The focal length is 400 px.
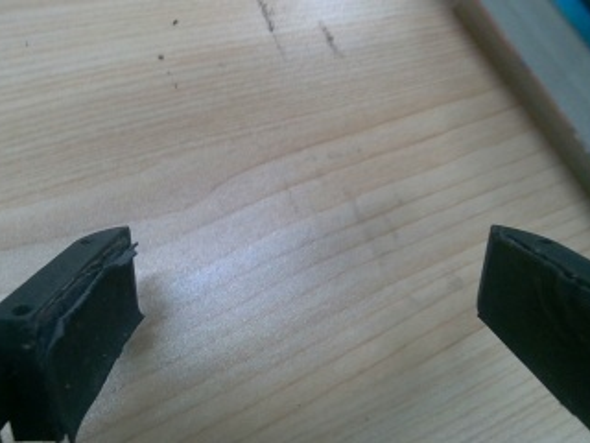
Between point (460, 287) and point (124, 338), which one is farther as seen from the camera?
point (460, 287)

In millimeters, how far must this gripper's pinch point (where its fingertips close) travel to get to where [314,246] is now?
15

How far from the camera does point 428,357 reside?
0.123 meters

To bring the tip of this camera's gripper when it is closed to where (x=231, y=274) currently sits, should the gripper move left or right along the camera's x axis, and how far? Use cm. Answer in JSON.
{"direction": "left", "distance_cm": 2.0}

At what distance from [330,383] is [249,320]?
0.029 m

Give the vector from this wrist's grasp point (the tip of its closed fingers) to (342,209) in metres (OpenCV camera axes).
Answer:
(0.014, -0.011, 0.020)

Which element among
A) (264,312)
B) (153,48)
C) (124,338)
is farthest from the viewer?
(153,48)

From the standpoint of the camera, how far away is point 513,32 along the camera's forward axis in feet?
0.489

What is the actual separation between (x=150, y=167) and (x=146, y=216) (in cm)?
1.7

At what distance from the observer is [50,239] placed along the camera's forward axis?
112mm

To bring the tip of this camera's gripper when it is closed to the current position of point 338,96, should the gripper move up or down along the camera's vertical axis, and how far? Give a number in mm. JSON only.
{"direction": "up", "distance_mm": 54}

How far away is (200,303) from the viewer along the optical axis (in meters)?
0.115

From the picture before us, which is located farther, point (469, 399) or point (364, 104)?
point (364, 104)

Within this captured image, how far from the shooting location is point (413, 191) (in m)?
0.142

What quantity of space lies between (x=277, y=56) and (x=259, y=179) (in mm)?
52

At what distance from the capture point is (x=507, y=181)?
15.1 cm

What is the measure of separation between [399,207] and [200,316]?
74 mm

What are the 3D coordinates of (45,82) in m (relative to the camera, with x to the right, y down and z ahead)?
(-0.084, -0.047, 0.128)

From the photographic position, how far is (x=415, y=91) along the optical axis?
15.7cm

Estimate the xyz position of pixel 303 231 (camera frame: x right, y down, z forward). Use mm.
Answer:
(2, 3, 128)

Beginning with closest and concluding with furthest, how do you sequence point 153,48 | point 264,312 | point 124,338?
point 124,338 < point 264,312 < point 153,48

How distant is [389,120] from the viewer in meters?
0.150

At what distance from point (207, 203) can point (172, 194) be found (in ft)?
0.037

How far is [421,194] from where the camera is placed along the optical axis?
0.142 m

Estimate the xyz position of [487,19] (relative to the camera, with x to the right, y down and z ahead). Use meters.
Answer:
(0.072, -0.076, 0.156)

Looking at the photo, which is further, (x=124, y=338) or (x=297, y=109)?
(x=297, y=109)
